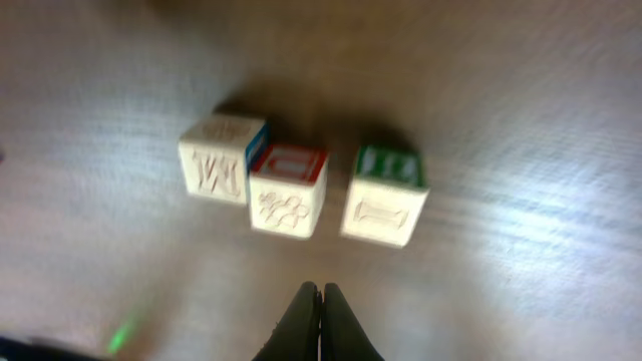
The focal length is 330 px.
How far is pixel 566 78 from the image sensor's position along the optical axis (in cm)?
12.0

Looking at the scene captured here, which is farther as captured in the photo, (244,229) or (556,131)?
(244,229)

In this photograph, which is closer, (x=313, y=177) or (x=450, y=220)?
(x=313, y=177)

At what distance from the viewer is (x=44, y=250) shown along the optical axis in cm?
26.9

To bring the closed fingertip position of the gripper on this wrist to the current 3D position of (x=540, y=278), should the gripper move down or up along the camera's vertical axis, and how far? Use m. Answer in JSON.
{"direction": "down", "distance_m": 0.019}

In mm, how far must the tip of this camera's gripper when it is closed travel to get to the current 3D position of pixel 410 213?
57

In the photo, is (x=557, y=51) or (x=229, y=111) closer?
(x=557, y=51)

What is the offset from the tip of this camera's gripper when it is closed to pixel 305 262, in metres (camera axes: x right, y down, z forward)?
(-0.008, 0.018, 0.114)

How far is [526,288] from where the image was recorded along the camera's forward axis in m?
0.182

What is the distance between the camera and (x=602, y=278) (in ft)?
0.547

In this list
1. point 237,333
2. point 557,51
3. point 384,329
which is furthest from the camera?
point 237,333

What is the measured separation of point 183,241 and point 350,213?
13.9 cm

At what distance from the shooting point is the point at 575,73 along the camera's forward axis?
11.8cm

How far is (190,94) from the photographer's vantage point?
15.7 centimetres

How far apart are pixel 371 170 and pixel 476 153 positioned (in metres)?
0.050

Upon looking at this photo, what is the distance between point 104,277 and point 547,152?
0.324m

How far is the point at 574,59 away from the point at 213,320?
0.958 feet

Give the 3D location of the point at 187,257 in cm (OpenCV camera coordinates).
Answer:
(-9.4, 5.6, 23.3)

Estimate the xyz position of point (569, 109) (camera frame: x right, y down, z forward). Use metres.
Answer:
(0.098, -0.027, 0.126)

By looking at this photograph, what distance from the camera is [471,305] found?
0.653 feet

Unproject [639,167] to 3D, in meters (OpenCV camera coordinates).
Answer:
(0.132, -0.005, 0.132)

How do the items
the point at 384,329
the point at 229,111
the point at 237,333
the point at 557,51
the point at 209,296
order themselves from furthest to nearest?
the point at 237,333, the point at 209,296, the point at 384,329, the point at 229,111, the point at 557,51

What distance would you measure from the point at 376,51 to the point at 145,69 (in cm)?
10.8

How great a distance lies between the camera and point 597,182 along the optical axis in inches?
5.48

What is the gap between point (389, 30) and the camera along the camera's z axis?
123mm

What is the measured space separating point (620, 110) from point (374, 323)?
0.603 feet

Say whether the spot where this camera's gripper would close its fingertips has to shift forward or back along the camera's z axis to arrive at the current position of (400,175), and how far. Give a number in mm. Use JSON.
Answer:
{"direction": "forward", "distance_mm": 38}
